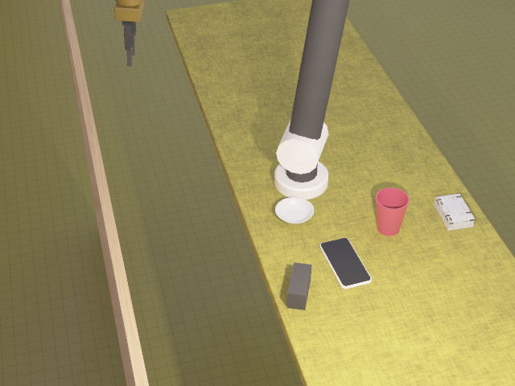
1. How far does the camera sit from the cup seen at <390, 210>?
1.93 m
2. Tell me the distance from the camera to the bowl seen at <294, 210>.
2.05 m
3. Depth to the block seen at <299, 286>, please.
1.81 m
